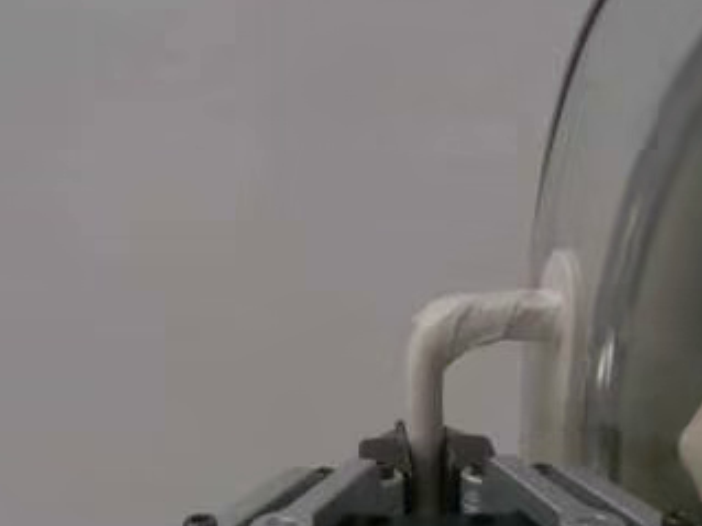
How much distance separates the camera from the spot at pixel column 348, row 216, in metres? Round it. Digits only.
0.55
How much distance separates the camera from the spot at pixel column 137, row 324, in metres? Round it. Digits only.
0.54
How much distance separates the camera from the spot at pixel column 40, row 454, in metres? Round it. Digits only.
0.53
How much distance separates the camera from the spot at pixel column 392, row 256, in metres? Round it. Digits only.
0.54
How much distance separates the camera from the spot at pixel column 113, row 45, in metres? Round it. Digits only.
0.56
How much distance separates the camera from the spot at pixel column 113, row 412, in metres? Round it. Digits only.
0.53
